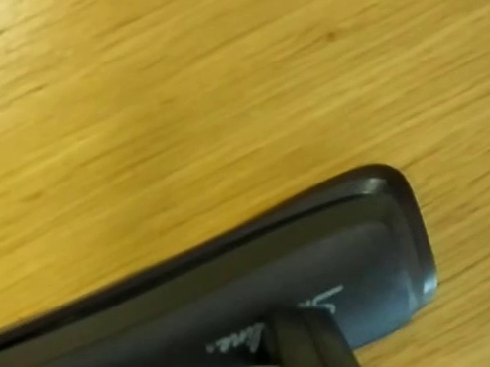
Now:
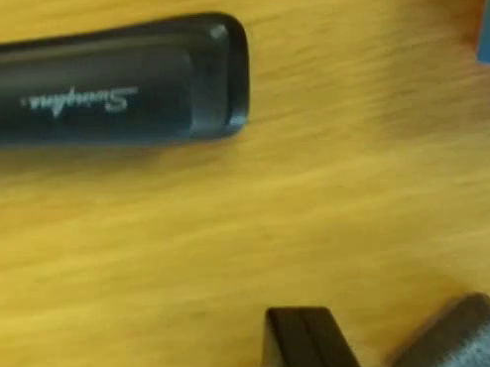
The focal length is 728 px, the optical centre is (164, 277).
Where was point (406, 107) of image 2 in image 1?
out of view
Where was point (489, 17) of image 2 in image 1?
out of view
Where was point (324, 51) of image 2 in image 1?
out of view
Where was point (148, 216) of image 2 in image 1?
out of view
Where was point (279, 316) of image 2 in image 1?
on the gripper
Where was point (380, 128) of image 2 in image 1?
out of view
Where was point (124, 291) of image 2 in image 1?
out of view
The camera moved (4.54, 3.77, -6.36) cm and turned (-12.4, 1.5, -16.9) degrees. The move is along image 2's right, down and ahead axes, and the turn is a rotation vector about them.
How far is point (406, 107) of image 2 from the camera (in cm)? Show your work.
Match in image 1: out of view, so can't triangulate
Depth: about 27.7 cm
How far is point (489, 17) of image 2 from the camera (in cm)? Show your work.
Match in image 1: out of view, so can't triangulate
Depth: about 25.4 cm
